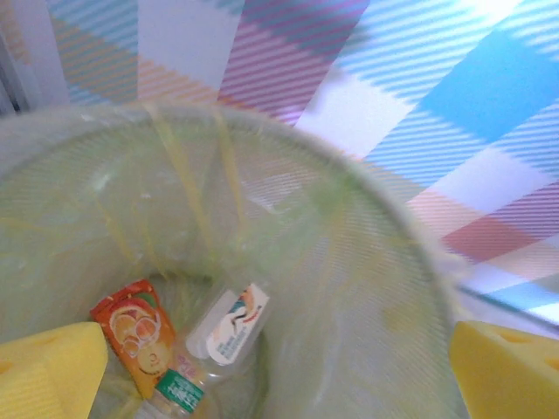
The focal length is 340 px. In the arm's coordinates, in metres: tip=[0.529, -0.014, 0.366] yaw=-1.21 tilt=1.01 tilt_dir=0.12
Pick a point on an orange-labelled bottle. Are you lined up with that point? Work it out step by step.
Orange-labelled bottle: pixel (131, 337)
Going straight down, the gripper lands at: (168, 384)
Error right in the image ≈ -0.040 m
Error up in the image ≈ 0.040 m
Image right, in the arm's axes = (cos(yaw), sin(yaw)) = (cos(-1.21), sin(-1.21)) = (0.353, -0.936)
Image up, in the arm's axes = (-sin(yaw), cos(yaw)) = (0.936, 0.353)
Move = error right · image right + error up · image up = -0.040 · (0.353, -0.936) + 0.040 · (0.936, 0.353) = (0.023, 0.052) m
Target = tip + move = (0.529, -0.014) + (0.023, 0.052) = (0.552, 0.038) m
Distance to move = √(0.023² + 0.052²) = 0.057 m
Lined up (within 0.02 m)? 0.057 ≥ 0.02, so no
